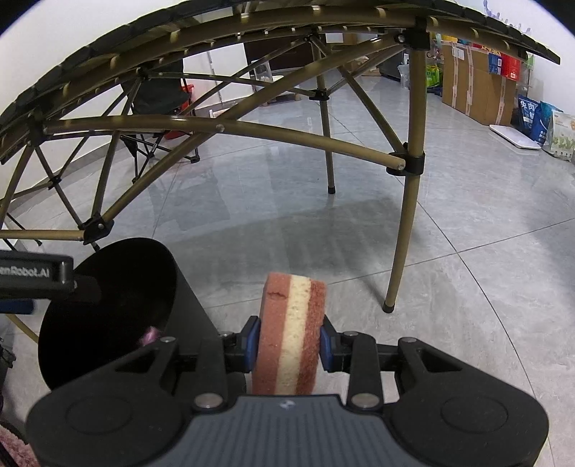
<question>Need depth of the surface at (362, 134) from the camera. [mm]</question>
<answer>Roughly 1111 mm.</answer>
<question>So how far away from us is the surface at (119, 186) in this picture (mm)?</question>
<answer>I'd say 1124 mm.</answer>
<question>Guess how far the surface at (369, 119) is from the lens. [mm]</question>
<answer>1253 mm.</answer>
